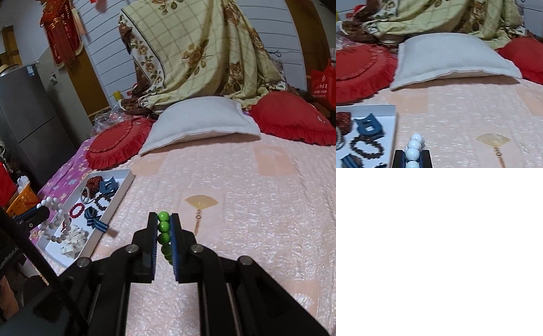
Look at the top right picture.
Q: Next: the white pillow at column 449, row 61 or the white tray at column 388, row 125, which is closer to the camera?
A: The white tray
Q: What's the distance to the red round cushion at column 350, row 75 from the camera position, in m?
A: 0.494 m
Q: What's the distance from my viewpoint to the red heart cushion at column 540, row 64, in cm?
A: 63.7 cm
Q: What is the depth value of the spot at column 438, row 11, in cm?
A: 100.8 cm
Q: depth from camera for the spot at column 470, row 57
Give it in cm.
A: 56.9 cm
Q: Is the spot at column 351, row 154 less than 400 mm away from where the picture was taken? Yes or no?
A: Yes
